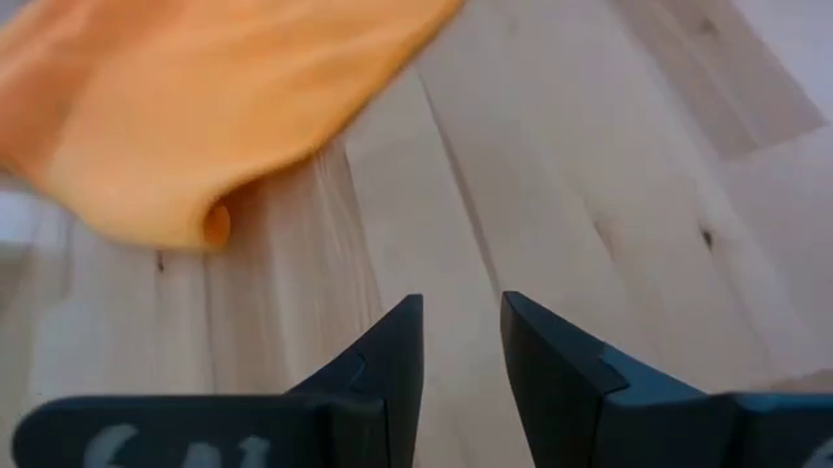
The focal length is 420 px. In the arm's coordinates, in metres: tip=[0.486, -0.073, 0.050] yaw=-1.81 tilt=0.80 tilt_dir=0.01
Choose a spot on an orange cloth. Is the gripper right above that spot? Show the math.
Orange cloth: at (172, 96)
Spot straight below the gripper: (481, 343)
Offset right in the image ≈ -0.164 m
Offset up in the image ≈ 0.141 m
Image right, in the arm's axes = (cos(yaw), sin(yaw)) = (cos(-1.81), sin(-1.81)) = (-0.237, -0.972)
Image up, in the arm's axes = (-sin(yaw), cos(yaw)) = (0.972, -0.237)
Move = offset right * image right + offset up * image up = -0.164 * (-0.237, -0.972) + 0.141 * (0.972, -0.237) = (0.176, 0.126) m
Target = tip + move = (0.486, -0.073) + (0.176, 0.126) = (0.662, 0.053) m
Distance to move = sqrt(0.176^2 + 0.126^2) = 0.216 m
Lined up (within 0.02 m)? 0.216 >= 0.02, so no
